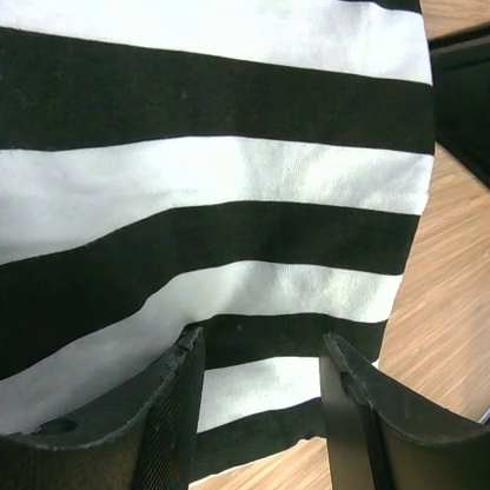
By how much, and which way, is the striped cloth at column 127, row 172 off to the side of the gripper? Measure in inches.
left: 1.2
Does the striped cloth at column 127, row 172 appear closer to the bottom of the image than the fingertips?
no
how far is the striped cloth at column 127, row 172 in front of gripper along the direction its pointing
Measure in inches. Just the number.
0.3
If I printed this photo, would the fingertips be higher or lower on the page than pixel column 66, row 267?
lower
